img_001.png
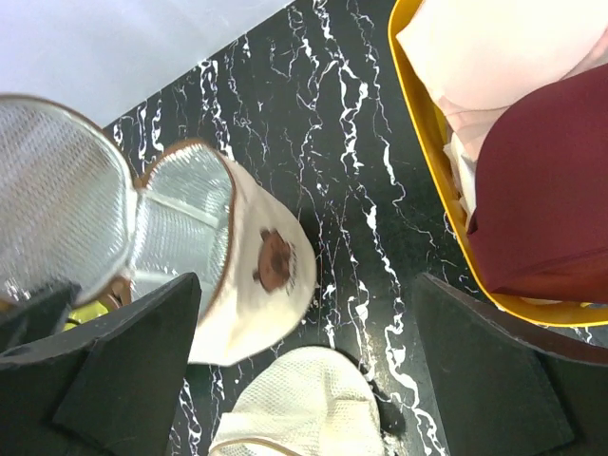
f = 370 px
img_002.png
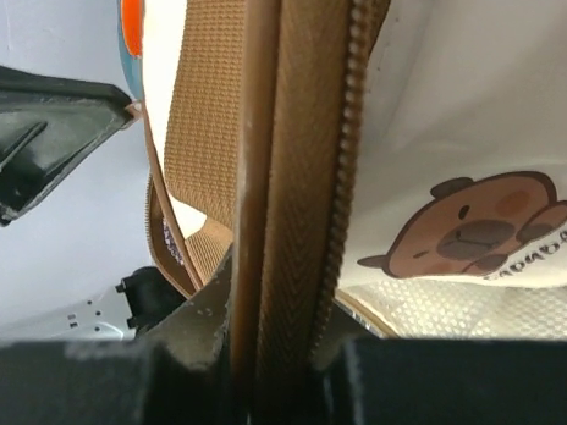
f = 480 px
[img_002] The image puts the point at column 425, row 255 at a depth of 160 mm.
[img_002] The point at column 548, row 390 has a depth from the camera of 33 mm.
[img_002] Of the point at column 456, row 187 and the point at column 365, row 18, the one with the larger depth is the point at column 456, row 187.
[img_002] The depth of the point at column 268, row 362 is 80 mm.
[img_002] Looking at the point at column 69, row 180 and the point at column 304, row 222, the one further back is the point at column 69, row 180.
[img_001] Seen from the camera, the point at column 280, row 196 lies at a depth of 508 mm.
